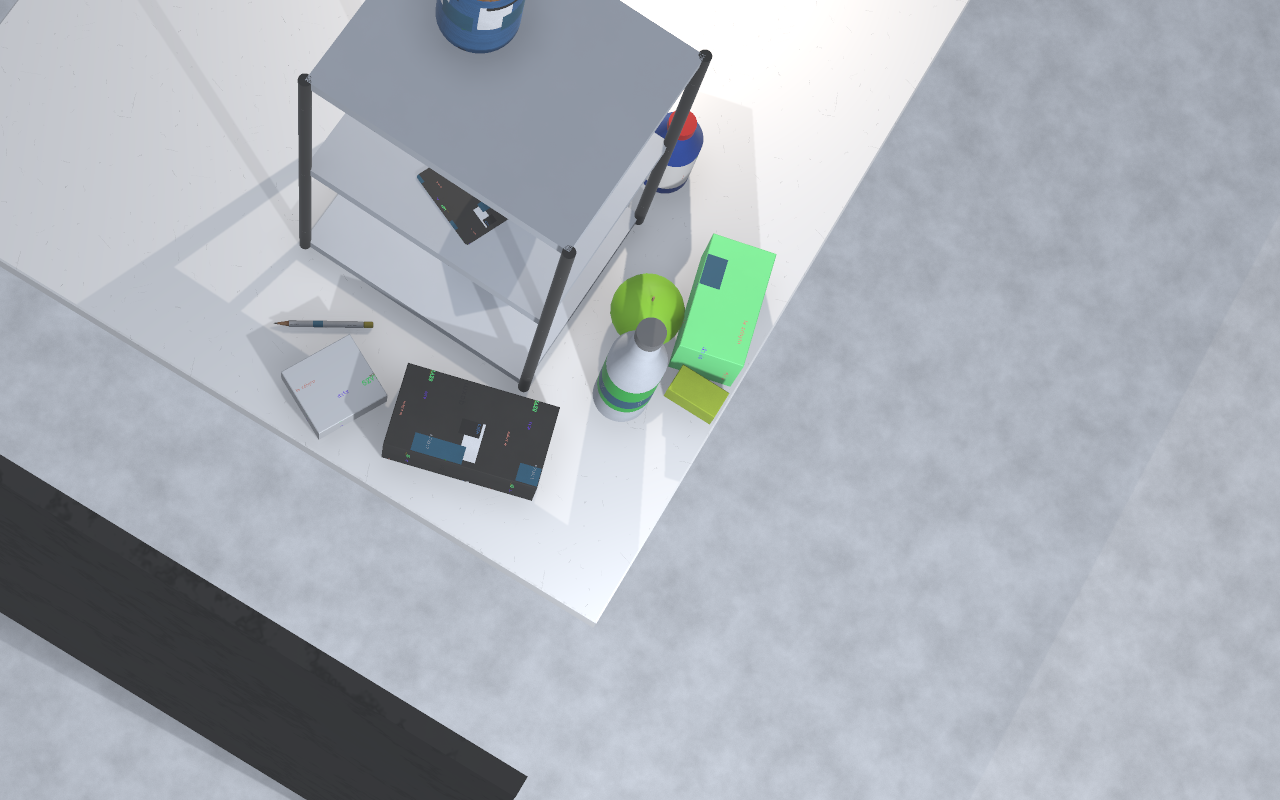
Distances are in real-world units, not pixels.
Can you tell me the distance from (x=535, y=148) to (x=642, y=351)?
290mm

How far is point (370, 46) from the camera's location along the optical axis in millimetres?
2036

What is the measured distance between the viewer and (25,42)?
2.457 meters

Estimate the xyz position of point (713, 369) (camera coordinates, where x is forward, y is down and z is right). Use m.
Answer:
(2.427, -0.032, 0.078)

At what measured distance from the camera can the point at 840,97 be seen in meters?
2.573

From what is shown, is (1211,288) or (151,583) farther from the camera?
(1211,288)

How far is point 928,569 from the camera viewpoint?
10.626 ft

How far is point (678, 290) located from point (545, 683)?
2.852 feet

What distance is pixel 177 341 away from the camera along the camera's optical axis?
7.858ft

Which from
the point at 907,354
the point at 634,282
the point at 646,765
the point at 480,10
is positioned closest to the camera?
the point at 480,10

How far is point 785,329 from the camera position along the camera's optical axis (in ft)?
10.836

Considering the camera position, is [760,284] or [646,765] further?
[646,765]

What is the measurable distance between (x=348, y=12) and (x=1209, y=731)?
1.601 meters

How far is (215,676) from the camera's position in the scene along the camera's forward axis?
2.339 meters

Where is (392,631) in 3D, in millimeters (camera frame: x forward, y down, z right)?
(3111, 313, -335)

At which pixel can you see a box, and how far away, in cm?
[334, 386], 237.8 cm

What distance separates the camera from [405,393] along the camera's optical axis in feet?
7.724

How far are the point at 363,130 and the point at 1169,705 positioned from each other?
1581 mm
